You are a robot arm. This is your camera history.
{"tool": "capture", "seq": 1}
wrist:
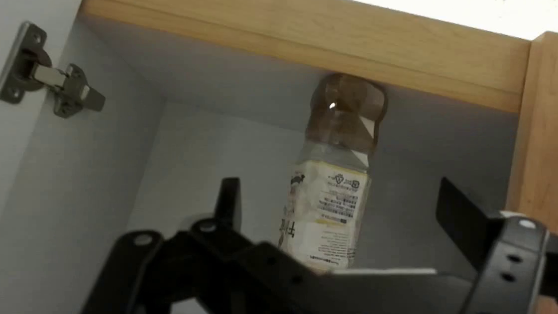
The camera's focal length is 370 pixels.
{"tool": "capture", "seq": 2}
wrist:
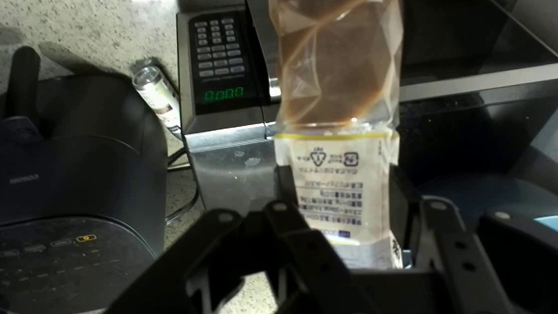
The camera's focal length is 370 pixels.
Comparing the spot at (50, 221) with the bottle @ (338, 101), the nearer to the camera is the bottle @ (338, 101).
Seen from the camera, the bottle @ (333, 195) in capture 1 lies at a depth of 299 mm.
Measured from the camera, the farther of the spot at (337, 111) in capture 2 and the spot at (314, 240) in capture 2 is the spot at (337, 111) in capture 2.
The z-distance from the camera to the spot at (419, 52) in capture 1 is 314 mm.
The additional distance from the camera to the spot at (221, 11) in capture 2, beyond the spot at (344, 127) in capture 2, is 383 mm.
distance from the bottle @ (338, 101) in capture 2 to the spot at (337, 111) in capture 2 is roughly 5 mm
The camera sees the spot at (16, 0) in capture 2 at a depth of 505 mm.
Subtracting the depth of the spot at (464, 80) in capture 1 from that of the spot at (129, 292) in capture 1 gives -225 mm.
